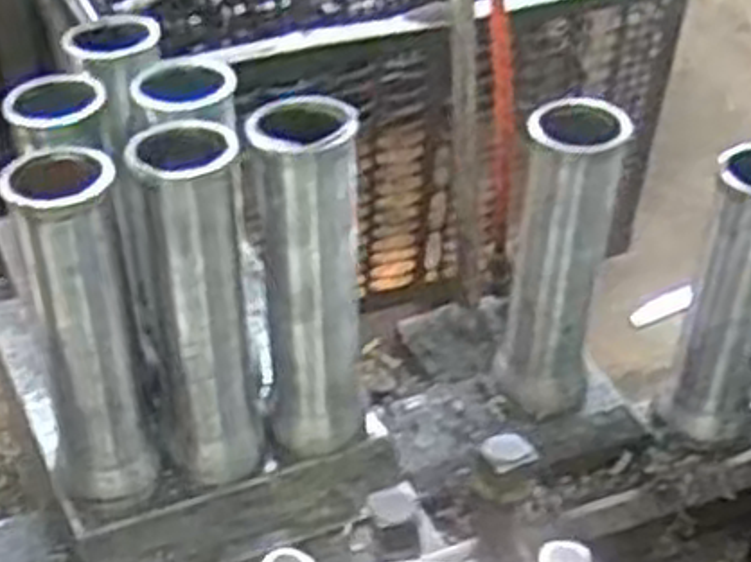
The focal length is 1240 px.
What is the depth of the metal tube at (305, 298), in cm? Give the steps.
Endpoints: (300, 95), (309, 459)
Actual size ≈ 18.8 cm
Size in the image = √((309 - 300)² + (459 - 95)²) = 364 px
Depth = focal length × actual size / size in the image = 1240 × 18.8 / 364 = 64.0 cm
